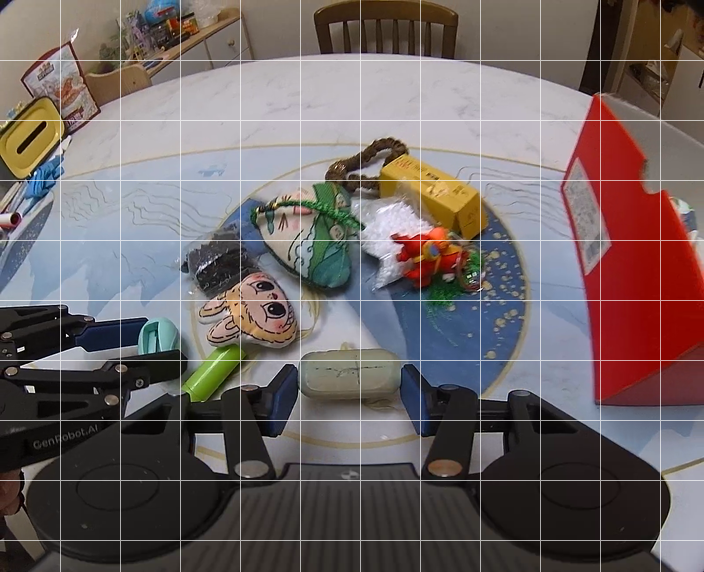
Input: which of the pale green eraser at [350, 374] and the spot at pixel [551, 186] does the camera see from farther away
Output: My answer is the spot at pixel [551, 186].
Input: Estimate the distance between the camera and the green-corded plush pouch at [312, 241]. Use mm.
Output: 200 millimeters, roughly.
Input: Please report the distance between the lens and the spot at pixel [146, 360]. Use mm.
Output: That's 153 millimeters.
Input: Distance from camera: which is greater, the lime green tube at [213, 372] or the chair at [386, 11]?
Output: Probably the chair.
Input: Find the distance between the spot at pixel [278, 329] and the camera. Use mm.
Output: Estimated at 186 millimeters.
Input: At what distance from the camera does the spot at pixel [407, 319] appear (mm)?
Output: It's 206 millimeters away.
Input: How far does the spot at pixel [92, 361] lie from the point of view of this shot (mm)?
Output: Roughly 205 millimeters.
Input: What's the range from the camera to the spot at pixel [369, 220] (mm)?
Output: Roughly 215 millimeters from the viewpoint.
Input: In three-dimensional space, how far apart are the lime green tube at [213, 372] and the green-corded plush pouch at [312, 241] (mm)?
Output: It's about 100 millimeters.
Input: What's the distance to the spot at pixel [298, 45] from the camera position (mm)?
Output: Looks like 960 millimeters.
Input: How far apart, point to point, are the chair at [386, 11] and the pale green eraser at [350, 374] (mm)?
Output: ~1099 millimeters
